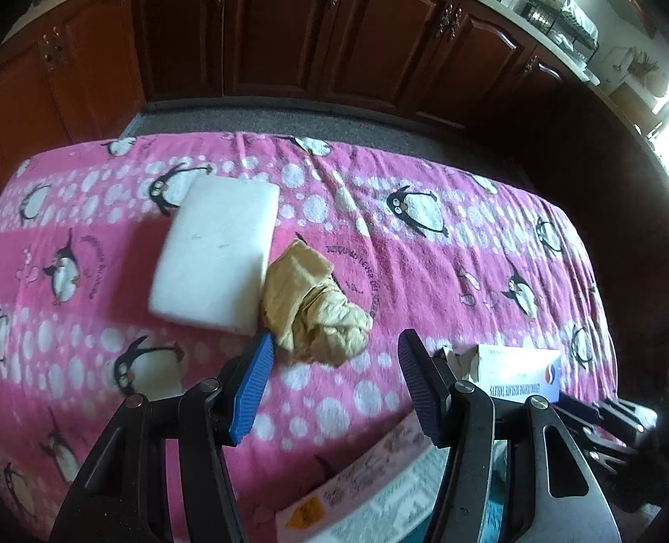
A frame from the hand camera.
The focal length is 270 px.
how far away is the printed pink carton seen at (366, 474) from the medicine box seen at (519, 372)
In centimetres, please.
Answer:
About 12.8 cm
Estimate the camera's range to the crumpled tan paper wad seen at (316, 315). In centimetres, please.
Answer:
About 12.2 cm
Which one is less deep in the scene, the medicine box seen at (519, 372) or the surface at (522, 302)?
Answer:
The medicine box seen at (519, 372)
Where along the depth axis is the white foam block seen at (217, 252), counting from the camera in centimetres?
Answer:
About 13.0 cm
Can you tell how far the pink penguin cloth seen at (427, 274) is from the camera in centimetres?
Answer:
About 18.8 cm
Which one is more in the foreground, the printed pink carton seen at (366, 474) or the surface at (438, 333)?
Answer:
The printed pink carton seen at (366, 474)
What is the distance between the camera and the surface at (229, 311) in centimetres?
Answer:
About 12.1 cm
